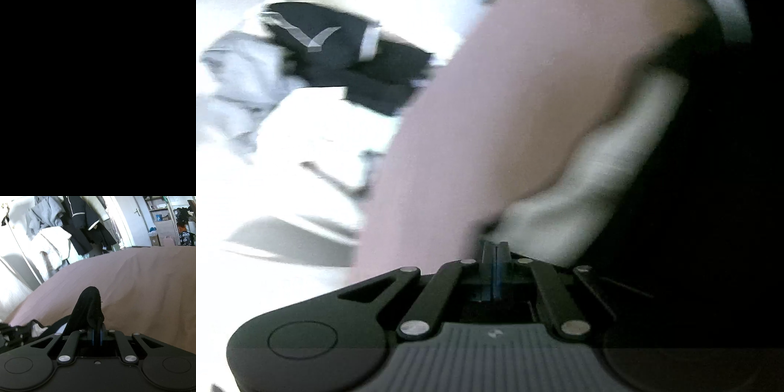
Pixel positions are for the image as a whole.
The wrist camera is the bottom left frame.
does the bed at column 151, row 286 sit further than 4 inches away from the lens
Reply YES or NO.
YES
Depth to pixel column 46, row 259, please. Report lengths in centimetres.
110.4 centimetres
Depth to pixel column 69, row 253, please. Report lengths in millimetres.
1217 millimetres
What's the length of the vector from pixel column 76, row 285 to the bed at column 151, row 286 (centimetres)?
28.9 centimetres
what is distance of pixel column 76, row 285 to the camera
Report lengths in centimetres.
44.3 centimetres
